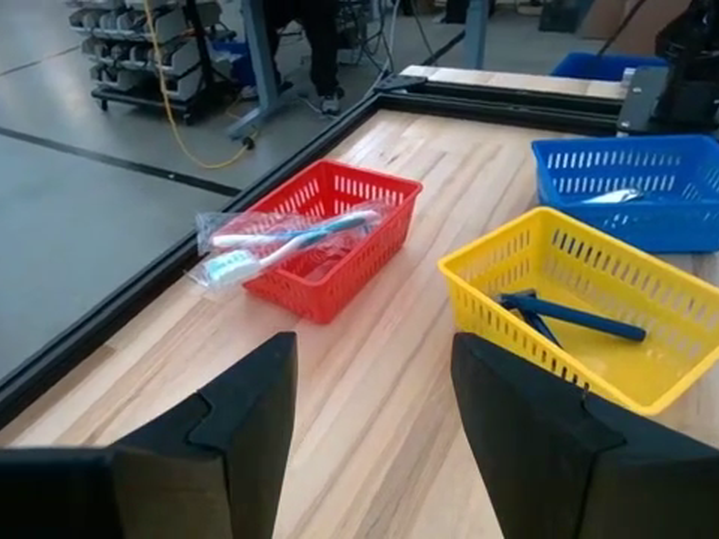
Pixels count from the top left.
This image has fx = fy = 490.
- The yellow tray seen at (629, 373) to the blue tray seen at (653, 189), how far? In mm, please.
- About 230 millimetres
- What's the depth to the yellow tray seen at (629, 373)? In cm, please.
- About 32.1 centimetres
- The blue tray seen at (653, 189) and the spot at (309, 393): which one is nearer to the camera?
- The spot at (309, 393)
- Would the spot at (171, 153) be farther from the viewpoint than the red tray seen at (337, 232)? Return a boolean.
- True
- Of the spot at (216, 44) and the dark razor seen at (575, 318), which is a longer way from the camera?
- The spot at (216, 44)
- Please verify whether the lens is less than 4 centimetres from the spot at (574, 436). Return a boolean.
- False
